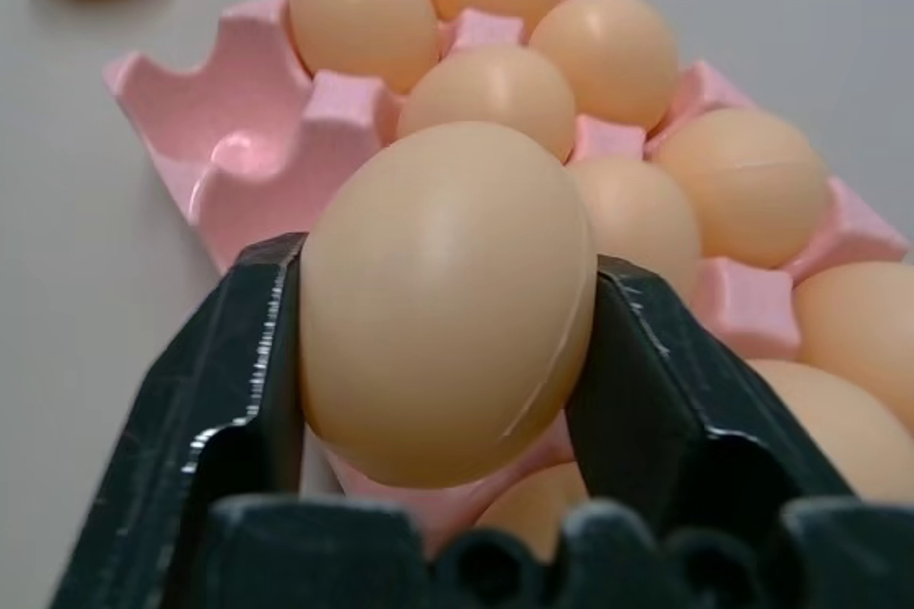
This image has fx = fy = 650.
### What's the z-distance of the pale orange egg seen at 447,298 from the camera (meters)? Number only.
0.07

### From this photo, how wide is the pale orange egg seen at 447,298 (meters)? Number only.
0.04

